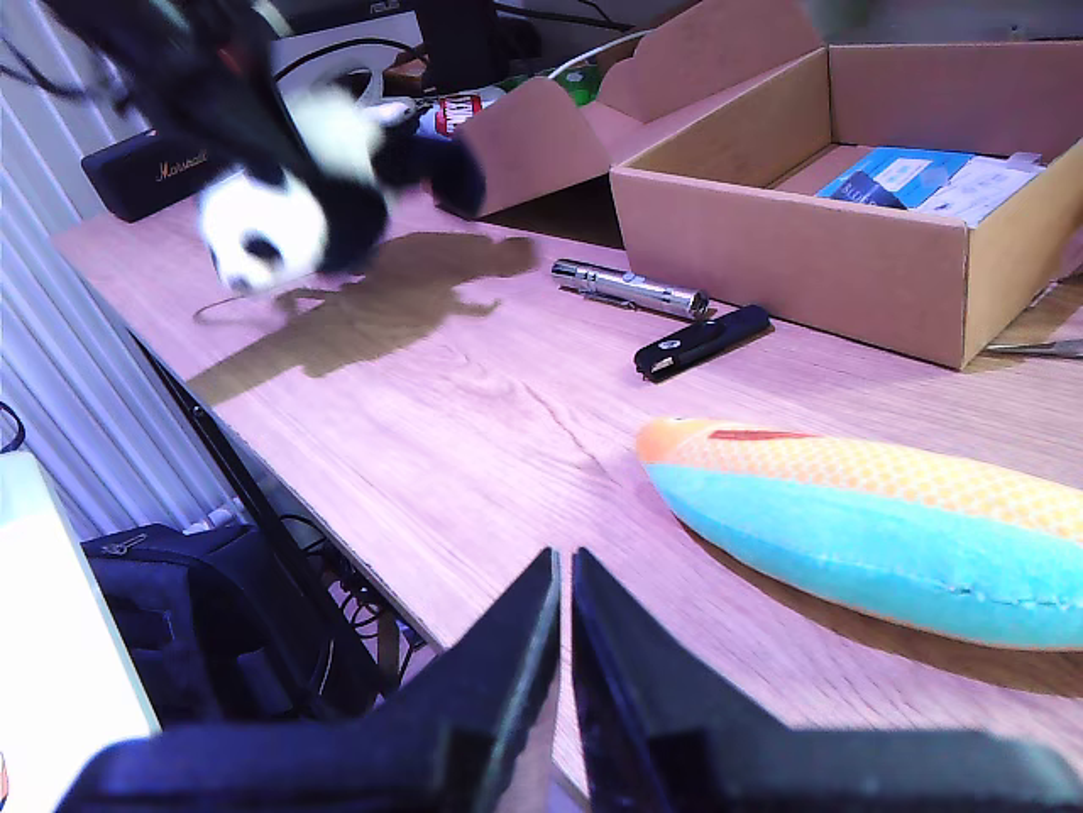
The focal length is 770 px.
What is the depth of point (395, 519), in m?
0.348
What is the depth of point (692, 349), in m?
0.378
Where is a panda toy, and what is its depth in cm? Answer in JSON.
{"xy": [276, 227], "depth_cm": 41.4}
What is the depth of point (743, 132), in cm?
49.5
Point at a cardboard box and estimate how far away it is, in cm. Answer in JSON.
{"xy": [720, 127], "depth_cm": 48.1}
